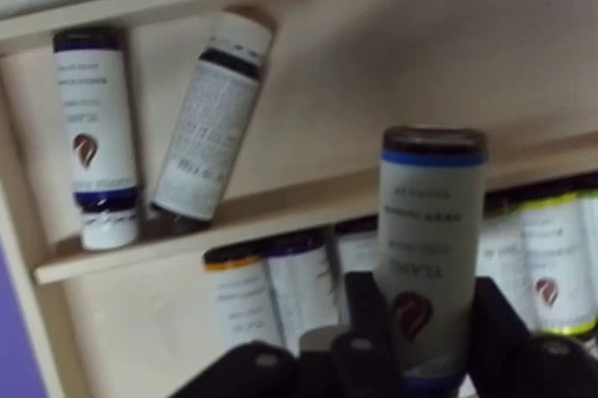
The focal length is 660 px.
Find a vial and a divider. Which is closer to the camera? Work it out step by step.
Vial: at (430, 224), depth ≈ 14.8 cm
Divider: at (283, 214), depth ≈ 24.7 cm
Depths: 14.8 < 24.7
Closer to the camera: vial
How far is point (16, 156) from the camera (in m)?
0.250
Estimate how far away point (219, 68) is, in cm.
23.3
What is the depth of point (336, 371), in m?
0.119
